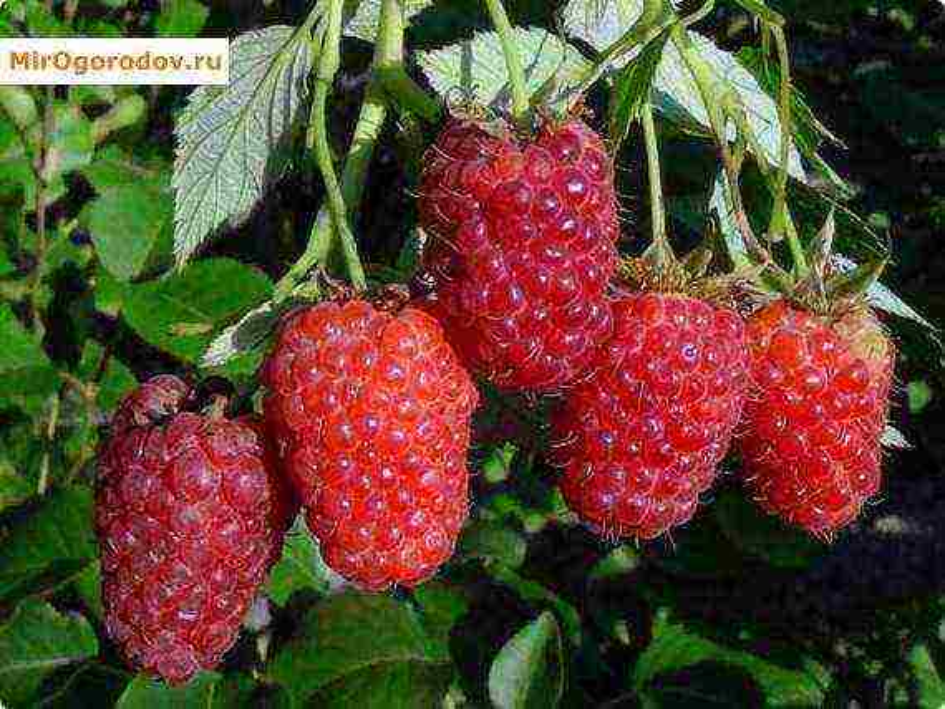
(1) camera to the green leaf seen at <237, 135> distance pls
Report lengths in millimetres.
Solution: Roughly 276 millimetres from the viewpoint.
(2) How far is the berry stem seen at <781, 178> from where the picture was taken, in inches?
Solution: It's roughly 10 inches from the lens.
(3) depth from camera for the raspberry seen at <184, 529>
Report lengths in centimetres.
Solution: About 26 centimetres.
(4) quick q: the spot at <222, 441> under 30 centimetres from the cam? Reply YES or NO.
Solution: YES
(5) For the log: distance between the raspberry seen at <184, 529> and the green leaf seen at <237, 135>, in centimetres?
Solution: About 5 centimetres, straight-line.
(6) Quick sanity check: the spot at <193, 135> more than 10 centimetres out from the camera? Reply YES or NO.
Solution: YES
